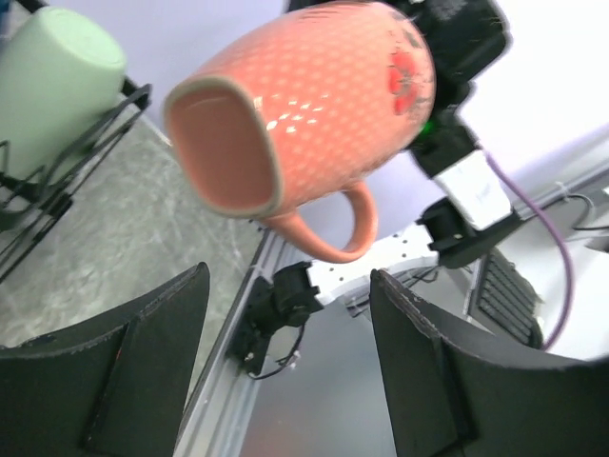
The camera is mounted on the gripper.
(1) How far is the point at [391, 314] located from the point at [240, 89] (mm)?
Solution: 82
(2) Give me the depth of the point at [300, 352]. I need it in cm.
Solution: 72.1
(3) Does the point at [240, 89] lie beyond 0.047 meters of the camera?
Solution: yep
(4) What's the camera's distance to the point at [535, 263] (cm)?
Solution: 95.7
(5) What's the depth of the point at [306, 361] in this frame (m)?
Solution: 0.721
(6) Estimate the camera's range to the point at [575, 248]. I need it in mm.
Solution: 925
